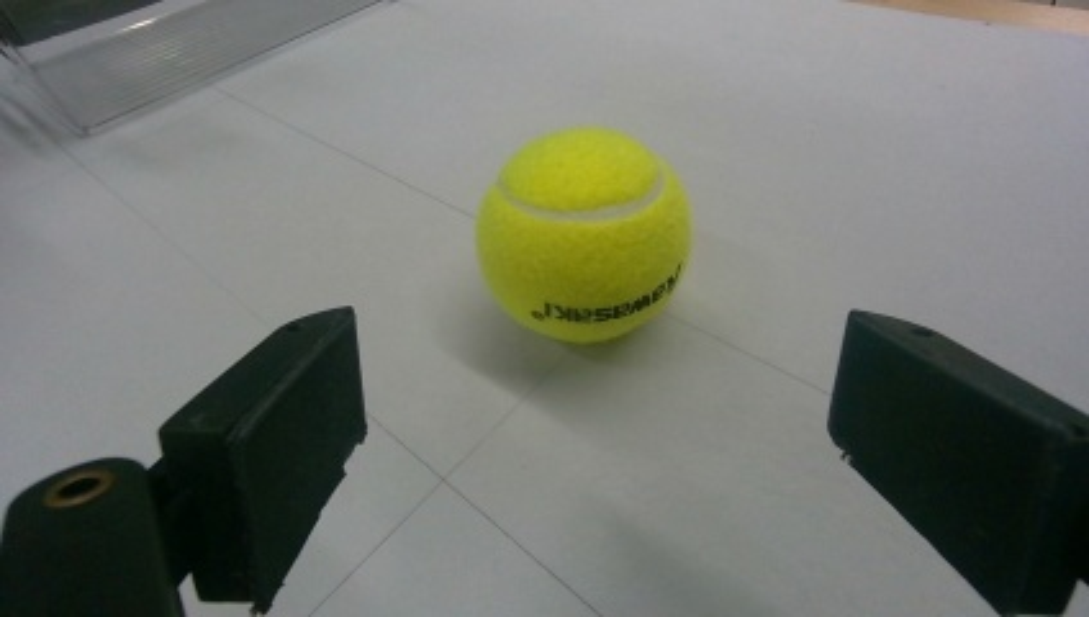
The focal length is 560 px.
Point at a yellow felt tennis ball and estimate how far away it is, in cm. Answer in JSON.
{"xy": [584, 219], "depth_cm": 14.7}
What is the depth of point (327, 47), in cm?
38.7
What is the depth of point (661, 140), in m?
0.27
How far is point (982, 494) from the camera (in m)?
0.07
